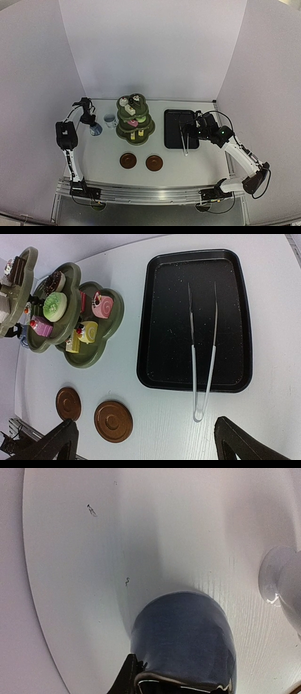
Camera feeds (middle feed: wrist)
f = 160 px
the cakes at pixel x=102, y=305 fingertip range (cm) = 36.7
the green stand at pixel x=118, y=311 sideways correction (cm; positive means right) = -7.0
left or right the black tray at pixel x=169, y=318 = right
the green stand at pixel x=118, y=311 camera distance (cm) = 41.5
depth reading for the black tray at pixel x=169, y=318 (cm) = 37.1
